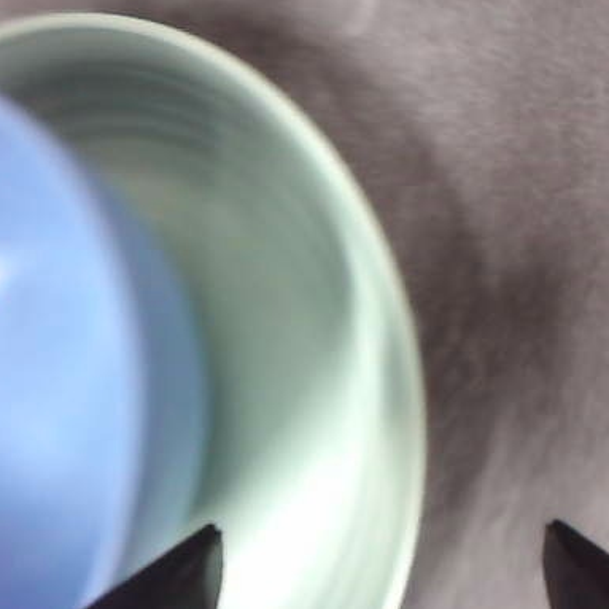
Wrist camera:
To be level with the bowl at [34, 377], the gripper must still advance 8.3 cm.
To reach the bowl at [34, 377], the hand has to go left.
